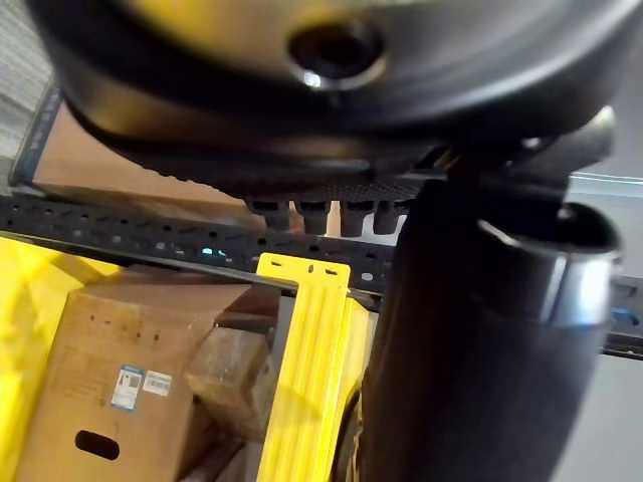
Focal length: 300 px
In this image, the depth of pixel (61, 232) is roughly 383 millimeters.
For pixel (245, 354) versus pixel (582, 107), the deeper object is pixel (245, 354).
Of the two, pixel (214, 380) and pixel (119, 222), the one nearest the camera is pixel (119, 222).
